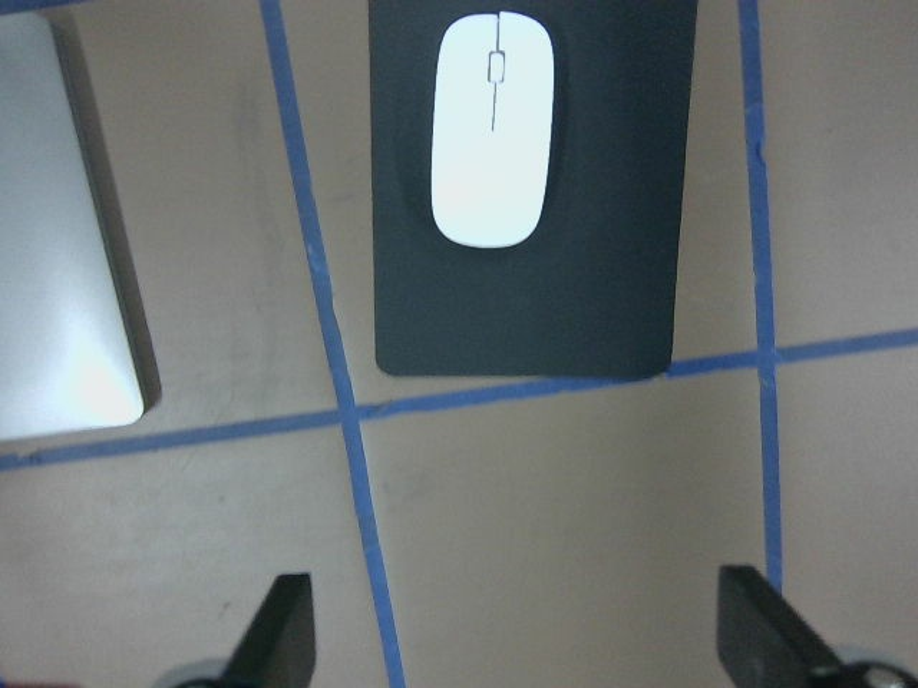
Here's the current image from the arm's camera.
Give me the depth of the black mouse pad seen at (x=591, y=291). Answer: About 36.7 cm.
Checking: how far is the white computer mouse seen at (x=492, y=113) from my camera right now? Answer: About 33.6 cm.
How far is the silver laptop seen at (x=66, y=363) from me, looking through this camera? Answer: About 36.5 cm.
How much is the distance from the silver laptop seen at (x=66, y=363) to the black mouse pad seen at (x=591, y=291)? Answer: About 29.1 cm.
